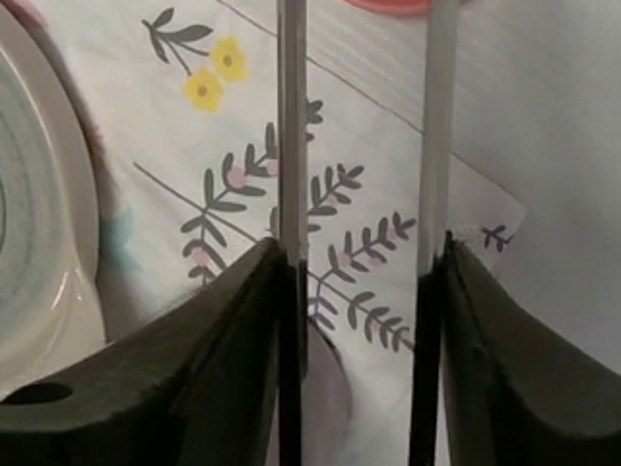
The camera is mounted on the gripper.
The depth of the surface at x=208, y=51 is 10.0 in.
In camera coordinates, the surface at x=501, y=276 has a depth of 9.6 in.
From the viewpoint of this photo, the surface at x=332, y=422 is 11.4 in away.
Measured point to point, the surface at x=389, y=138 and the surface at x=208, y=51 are 2.7 in apart.
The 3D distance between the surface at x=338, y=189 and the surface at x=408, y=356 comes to 2.5 in.
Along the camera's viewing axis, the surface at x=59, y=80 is 10.7 in out.
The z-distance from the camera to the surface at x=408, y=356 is 10.6 in.
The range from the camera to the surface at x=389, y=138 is 9.5 in.
